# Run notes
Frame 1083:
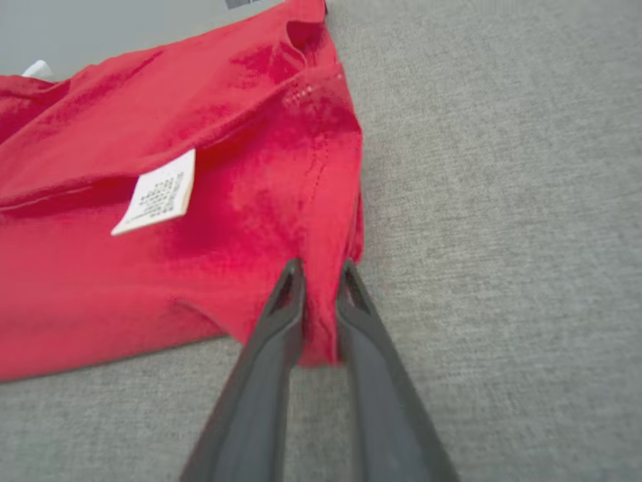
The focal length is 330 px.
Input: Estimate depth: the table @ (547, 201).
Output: Approximately 0.109m.
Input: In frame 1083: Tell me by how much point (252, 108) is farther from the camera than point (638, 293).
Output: Approximately 0.045m.
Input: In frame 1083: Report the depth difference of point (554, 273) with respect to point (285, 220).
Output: Approximately -0.021m.
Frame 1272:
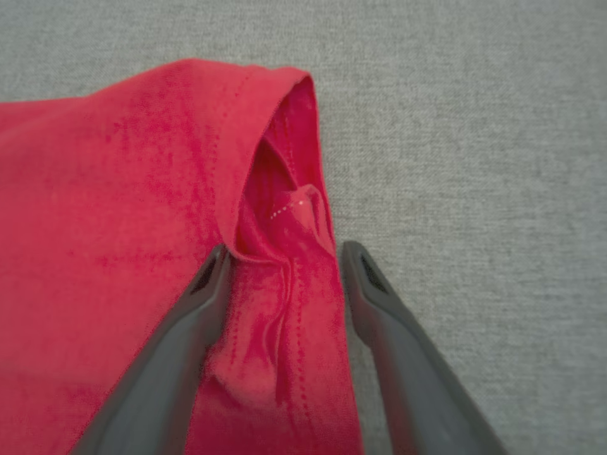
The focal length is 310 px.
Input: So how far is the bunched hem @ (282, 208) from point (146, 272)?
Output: Approximately 0.048m.
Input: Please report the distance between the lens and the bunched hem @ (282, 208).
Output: Approximately 0.096m.
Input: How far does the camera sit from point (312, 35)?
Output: Approximately 0.127m.
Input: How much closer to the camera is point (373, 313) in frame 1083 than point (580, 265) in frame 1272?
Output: 0.021m.
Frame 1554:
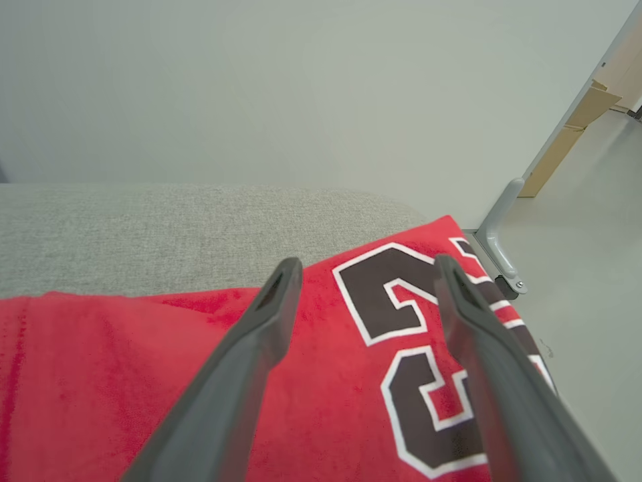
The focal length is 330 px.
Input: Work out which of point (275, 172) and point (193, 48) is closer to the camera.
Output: Point (193, 48).
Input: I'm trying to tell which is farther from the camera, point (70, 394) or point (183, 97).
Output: Point (183, 97).
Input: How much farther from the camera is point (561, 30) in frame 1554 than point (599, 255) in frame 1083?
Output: 0.418m.
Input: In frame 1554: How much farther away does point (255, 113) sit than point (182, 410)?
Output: Approximately 0.442m.
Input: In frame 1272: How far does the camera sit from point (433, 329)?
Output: Approximately 0.095m.
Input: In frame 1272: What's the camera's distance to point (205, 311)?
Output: Approximately 0.076m.
